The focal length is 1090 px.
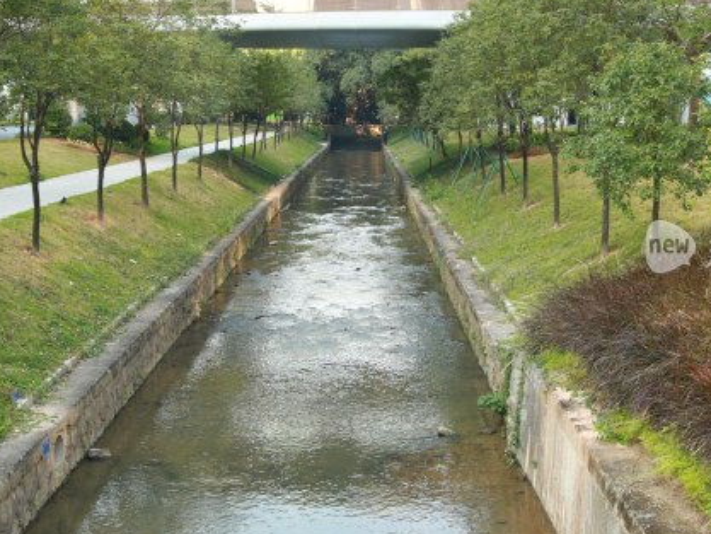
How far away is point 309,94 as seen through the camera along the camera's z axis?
75877mm

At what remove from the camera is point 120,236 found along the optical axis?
85.4 ft

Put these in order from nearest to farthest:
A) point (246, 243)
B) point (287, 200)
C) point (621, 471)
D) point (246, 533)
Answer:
point (621, 471), point (246, 533), point (246, 243), point (287, 200)

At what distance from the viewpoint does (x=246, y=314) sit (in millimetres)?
24791

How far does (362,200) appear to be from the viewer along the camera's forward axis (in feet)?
172

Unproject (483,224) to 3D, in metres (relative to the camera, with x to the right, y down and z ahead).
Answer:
(3.65, -1.22, 31.30)

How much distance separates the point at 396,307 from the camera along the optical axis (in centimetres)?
2540

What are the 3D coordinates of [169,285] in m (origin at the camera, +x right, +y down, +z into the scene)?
(-3.97, 0.40, 23.32)

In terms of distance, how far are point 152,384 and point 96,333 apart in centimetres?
142

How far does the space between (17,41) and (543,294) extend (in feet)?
31.5

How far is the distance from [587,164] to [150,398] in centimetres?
822

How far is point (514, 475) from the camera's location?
48.0 ft

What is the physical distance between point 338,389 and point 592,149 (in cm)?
577

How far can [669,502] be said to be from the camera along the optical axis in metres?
9.65

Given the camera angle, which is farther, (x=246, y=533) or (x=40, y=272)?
(x=40, y=272)

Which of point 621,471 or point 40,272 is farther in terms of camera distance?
point 40,272

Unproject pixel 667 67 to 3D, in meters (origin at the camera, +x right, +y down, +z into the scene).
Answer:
(4.85, -3.10, 17.01)

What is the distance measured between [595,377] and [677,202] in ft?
36.5

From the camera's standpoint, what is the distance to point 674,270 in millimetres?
14946

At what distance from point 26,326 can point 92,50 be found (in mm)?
7920

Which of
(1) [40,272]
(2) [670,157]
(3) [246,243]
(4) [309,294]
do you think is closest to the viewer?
(2) [670,157]

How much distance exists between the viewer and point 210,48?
36.5 meters

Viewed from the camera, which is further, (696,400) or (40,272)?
(40,272)
